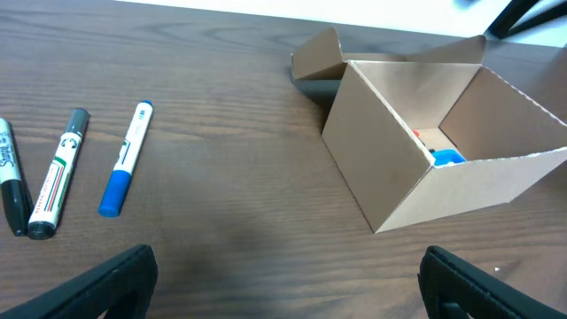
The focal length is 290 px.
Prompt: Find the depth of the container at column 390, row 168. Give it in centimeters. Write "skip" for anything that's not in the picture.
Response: Around 23.5 centimeters.

